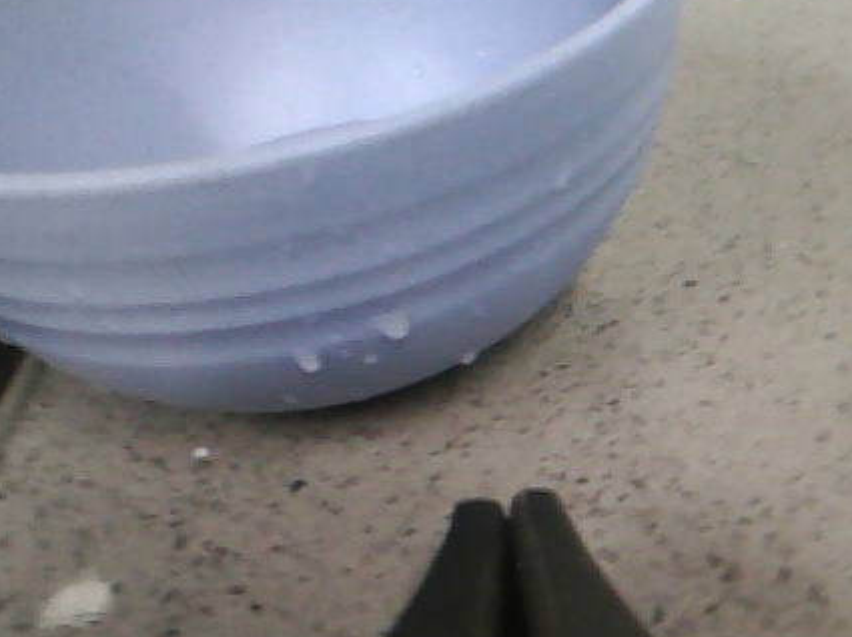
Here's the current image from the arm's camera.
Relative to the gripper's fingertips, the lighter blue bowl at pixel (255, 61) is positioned 6 centimetres left, 4 centimetres up and 15 centimetres forward.
